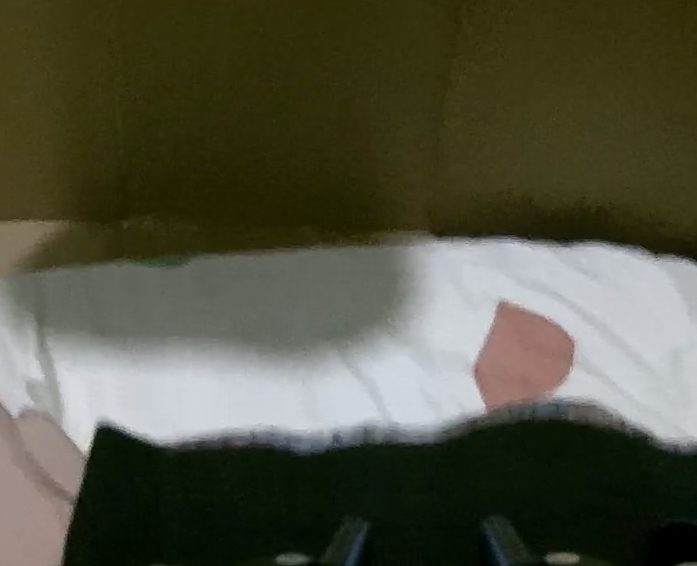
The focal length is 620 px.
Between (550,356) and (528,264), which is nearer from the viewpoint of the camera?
(550,356)

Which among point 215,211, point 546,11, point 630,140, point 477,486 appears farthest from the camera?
point 215,211

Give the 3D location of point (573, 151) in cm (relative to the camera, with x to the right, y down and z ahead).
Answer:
(13.4, -8.4, 35.1)

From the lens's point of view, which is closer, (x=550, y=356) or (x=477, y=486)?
(x=477, y=486)

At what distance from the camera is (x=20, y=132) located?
0.368m

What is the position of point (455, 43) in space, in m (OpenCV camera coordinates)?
(0.055, -0.134, 0.317)

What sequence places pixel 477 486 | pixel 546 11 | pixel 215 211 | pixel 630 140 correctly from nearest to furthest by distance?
pixel 477 486, pixel 546 11, pixel 630 140, pixel 215 211

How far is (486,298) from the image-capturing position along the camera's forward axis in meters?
0.329

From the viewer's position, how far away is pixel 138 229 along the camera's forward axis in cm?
39.7

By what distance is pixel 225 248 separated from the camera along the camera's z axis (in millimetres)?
379

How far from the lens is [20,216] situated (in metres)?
0.407

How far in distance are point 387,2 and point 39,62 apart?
218mm

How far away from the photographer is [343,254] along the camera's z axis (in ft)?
1.166

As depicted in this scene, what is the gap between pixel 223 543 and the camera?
0.179 metres

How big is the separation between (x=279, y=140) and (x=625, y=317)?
0.756 feet

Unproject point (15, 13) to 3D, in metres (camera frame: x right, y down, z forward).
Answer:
(-0.211, -0.177, 0.316)

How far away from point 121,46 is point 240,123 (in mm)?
91

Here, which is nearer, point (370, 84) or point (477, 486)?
point (477, 486)

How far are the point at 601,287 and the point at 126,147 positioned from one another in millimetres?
309

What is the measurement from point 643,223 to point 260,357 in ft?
0.889

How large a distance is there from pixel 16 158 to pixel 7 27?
9.6cm

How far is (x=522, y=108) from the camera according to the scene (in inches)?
13.24

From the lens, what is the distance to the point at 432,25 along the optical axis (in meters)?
0.312
